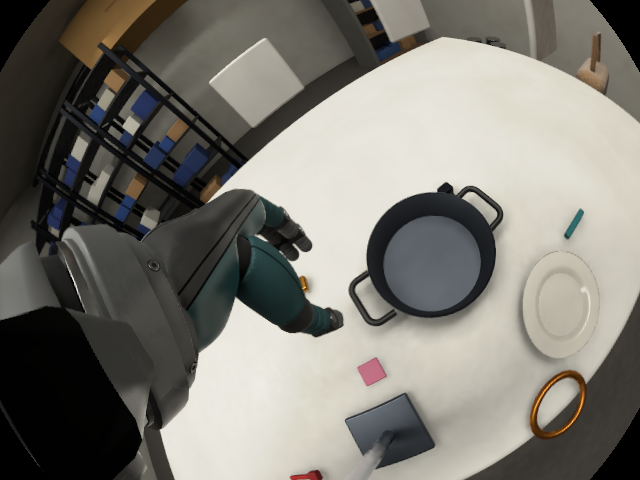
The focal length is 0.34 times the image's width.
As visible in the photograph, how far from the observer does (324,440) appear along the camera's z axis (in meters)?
0.240

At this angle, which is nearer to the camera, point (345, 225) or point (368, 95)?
point (345, 225)

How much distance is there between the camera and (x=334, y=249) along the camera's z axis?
0.395 meters

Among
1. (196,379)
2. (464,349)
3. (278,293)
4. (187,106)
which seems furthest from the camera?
(187,106)

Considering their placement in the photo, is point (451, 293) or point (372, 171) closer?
point (451, 293)

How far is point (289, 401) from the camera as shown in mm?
300

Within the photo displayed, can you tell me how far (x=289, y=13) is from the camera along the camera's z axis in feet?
6.761

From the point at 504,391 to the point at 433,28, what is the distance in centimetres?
400.1

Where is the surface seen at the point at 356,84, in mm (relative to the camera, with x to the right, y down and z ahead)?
(136, -580, 661)

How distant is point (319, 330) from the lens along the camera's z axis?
0.126m

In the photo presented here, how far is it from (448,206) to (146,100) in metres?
2.406

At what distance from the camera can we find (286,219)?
17.4cm

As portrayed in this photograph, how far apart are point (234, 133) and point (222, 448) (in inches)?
157.30

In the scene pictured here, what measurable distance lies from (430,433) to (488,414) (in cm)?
8.2

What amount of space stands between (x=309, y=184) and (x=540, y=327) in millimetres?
531

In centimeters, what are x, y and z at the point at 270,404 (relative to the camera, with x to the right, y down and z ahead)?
(-9.0, 30.1, 31.1)

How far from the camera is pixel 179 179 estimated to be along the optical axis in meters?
2.003

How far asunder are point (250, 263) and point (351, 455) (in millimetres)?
345

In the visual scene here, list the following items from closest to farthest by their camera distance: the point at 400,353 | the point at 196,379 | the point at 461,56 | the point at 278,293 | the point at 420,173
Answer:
the point at 278,293, the point at 400,353, the point at 420,173, the point at 196,379, the point at 461,56

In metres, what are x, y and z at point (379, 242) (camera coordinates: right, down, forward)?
(0.091, 0.004, 0.324)

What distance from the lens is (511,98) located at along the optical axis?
1.016ft

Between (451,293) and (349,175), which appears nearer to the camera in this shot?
(451,293)

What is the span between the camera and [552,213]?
203 millimetres
